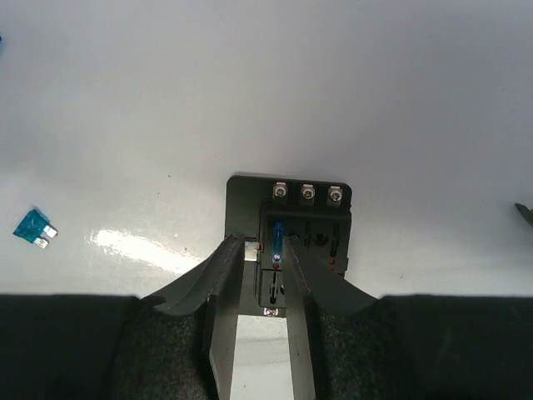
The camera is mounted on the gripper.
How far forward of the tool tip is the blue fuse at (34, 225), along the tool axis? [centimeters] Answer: 3.1 cm
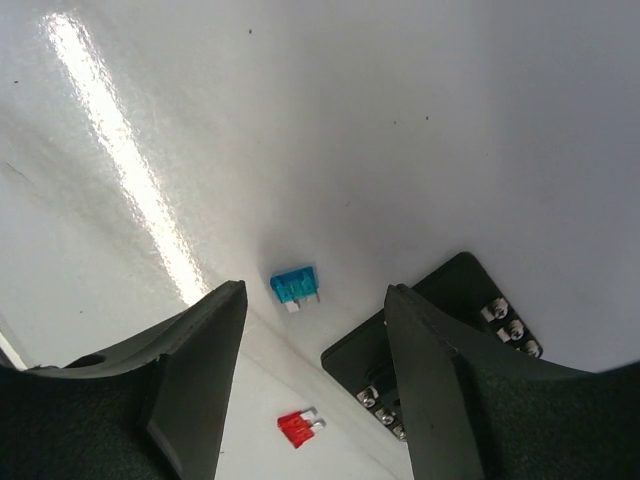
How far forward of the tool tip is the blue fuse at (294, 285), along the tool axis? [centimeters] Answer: 1.3 cm
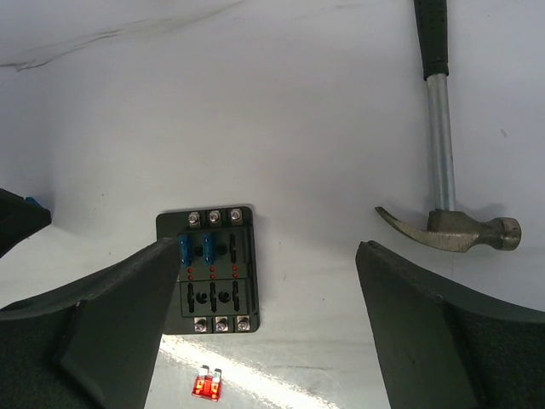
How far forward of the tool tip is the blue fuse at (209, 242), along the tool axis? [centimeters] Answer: 3.6 cm
